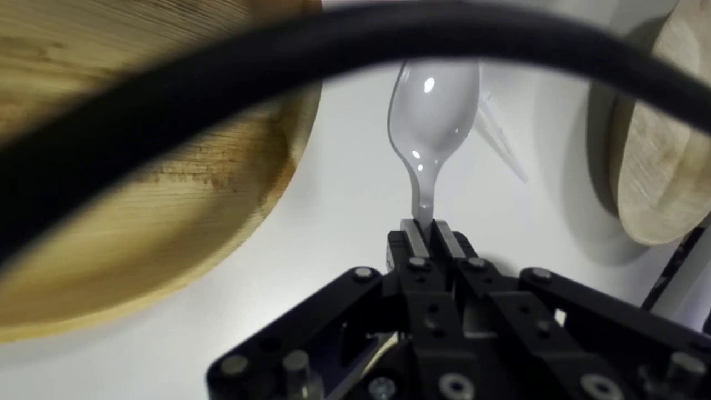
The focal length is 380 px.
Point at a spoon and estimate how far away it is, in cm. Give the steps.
Pixel: (435, 92)
Edge pixels: (388, 133), (454, 151)
Size in the image = sqrt((454 - 388)^2 + (151 - 133)^2) = 68 px
Physical size: about 3.1 cm
Distance from the camera = focal length * physical size / size in the image = 380 * 3.1 / 68 = 17.3 cm
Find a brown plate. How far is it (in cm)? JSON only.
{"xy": [146, 238], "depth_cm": 19.1}
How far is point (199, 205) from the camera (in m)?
0.198
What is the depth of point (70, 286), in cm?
17.6
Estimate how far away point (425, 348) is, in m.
0.080
